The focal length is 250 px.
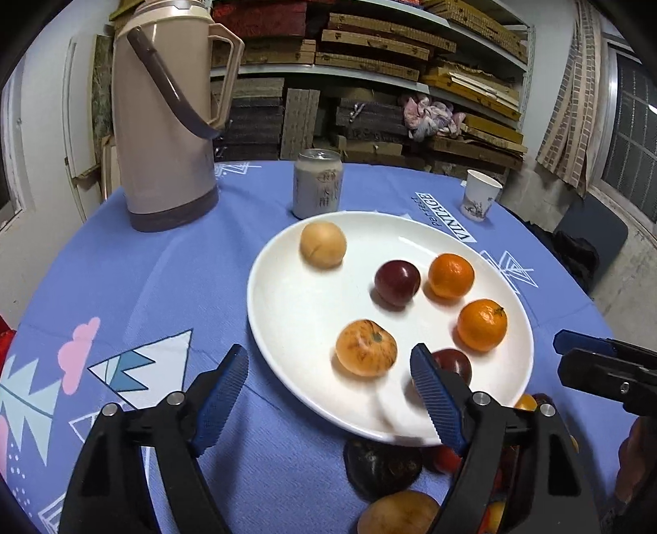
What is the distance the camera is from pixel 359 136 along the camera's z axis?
1.184 m

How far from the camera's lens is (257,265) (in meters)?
0.198

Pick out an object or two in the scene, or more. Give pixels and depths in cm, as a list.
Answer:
- white plate (288, 313): 19.6 cm
- tan round fruit (323, 245): 23.8 cm
- speckled orange fruit (366, 348): 14.8 cm
- drink can (317, 189): 30.6 cm
- dark plum (397, 282): 20.3 cm
- blue cloth (143, 288): 21.4 cm

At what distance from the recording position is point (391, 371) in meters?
0.171

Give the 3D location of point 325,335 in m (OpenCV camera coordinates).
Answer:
(-0.002, 0.053, 0.192)

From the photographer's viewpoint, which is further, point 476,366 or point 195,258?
point 195,258

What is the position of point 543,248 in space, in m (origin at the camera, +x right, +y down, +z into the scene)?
(0.442, -0.046, 0.383)

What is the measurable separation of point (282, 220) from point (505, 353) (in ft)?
0.990

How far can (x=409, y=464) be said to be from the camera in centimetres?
10.7

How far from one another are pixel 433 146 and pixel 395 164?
0.237 meters

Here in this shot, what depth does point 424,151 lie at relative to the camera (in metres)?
1.237

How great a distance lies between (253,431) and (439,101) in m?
1.568

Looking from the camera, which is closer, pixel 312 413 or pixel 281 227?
pixel 312 413

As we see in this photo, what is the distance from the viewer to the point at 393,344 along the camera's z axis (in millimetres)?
158

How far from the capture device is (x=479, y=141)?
1.126m

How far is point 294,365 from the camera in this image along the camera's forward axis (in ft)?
0.501

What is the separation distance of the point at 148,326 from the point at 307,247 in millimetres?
167

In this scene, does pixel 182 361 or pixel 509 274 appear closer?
pixel 182 361
